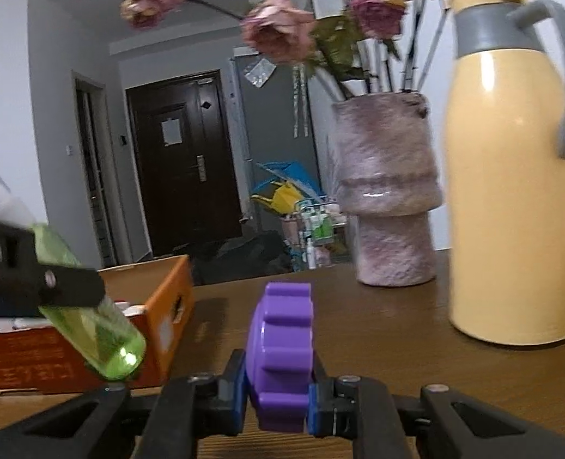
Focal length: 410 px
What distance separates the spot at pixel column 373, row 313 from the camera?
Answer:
42 cm
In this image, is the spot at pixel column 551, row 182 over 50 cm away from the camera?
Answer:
No
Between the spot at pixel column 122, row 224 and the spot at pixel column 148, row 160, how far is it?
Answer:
102 cm
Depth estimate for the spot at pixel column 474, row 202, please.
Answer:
31 cm
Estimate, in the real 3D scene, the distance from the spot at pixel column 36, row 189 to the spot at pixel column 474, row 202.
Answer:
288 cm
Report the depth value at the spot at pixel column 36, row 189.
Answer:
247 cm
